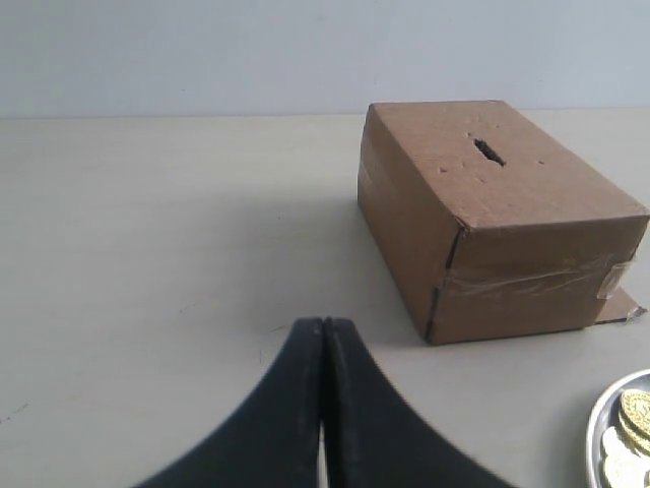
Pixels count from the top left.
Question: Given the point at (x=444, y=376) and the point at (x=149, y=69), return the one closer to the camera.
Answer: the point at (x=444, y=376)

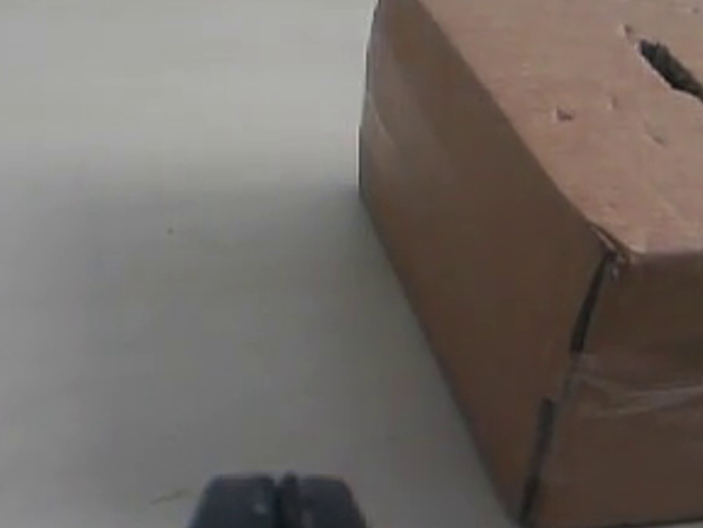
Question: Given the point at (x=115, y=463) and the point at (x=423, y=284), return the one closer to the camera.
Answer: the point at (x=115, y=463)

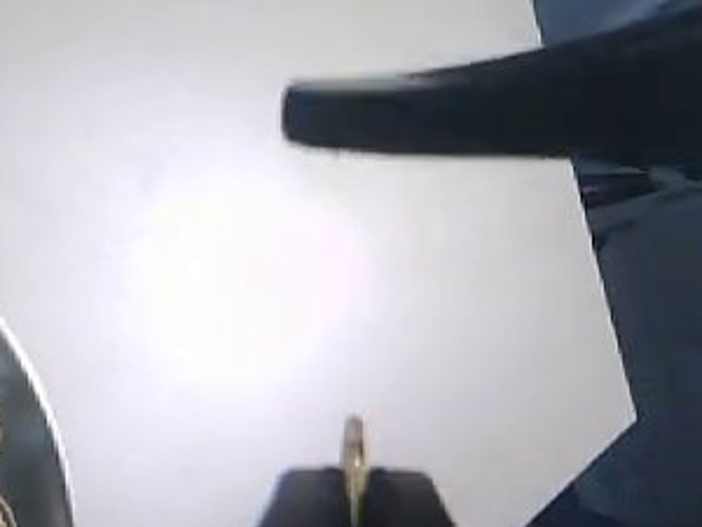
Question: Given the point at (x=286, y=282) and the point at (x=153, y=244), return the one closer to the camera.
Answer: the point at (x=153, y=244)

